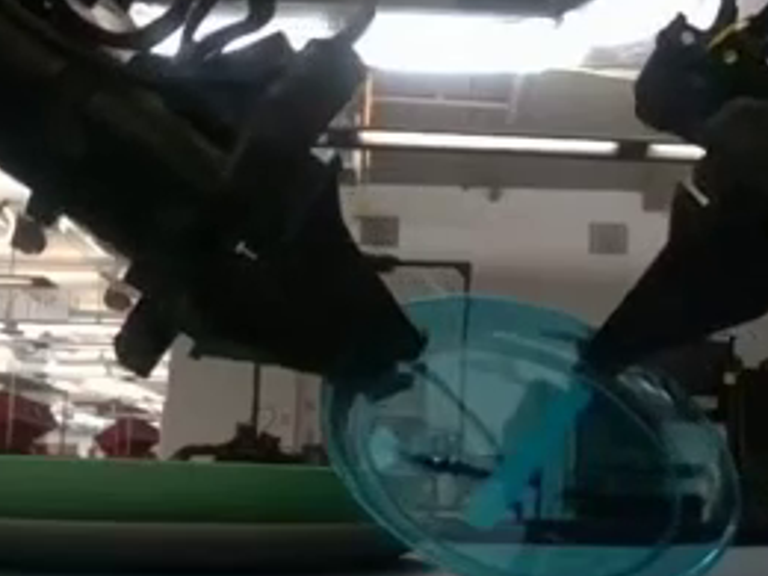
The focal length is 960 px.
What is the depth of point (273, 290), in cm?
33.4
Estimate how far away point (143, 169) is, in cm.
33.0
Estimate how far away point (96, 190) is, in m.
0.331
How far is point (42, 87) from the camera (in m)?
0.320
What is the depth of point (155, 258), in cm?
34.3
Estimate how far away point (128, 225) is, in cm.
33.7
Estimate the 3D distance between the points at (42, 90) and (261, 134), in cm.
9.7
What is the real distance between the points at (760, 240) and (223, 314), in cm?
20.8
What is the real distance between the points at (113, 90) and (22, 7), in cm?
3.9
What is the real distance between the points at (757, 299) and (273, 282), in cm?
18.5
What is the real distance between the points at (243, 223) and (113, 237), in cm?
6.9
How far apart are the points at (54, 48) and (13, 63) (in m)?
0.015
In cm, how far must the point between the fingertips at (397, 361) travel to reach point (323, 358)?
2.9
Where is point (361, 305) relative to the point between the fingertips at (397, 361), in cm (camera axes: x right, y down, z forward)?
-1.2, -2.0, -2.7
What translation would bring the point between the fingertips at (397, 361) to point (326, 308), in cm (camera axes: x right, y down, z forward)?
-2.3, -1.8, -4.0
